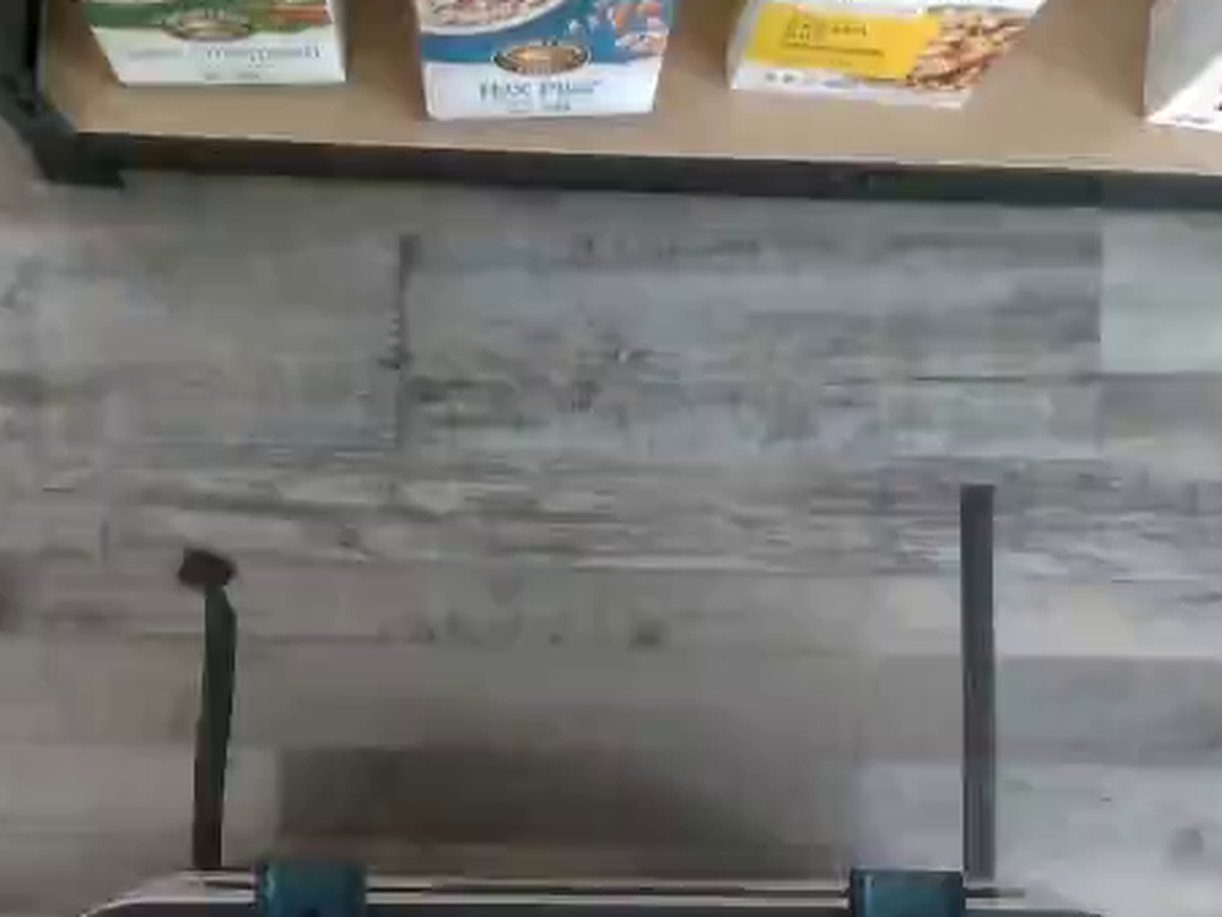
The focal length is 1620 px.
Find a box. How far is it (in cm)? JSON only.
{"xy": [168, 33], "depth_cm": 83.9}
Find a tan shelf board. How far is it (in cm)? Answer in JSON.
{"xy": [1061, 109], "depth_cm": 91.2}
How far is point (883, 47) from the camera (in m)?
0.830
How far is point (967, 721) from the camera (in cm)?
98.5
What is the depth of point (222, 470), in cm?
99.5
